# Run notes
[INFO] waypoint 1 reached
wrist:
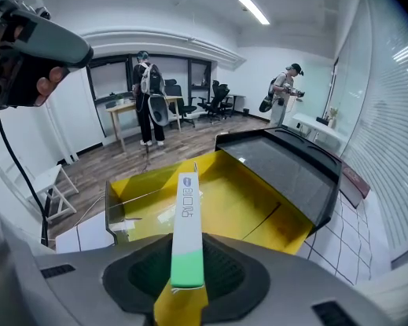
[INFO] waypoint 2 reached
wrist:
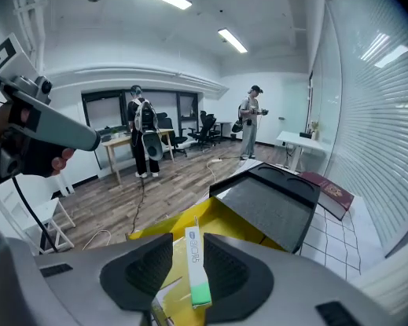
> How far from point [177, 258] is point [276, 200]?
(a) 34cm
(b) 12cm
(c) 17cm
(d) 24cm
(d)
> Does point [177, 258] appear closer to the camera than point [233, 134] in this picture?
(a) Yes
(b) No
(a)
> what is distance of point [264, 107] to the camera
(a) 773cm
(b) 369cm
(b)
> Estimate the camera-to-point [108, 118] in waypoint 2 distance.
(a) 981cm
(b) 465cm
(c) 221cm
(c)
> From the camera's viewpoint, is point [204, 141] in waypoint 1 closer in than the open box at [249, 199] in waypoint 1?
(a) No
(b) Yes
(a)
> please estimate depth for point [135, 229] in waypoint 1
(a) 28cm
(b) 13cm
(b)
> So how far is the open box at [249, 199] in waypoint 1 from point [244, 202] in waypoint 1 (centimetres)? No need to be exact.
1cm
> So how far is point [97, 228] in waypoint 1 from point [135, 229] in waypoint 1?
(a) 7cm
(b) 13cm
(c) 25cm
(a)
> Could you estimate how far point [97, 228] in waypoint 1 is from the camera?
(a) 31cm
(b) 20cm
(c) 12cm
(c)
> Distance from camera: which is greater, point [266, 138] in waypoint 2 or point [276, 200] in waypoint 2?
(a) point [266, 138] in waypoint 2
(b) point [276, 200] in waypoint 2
(a)
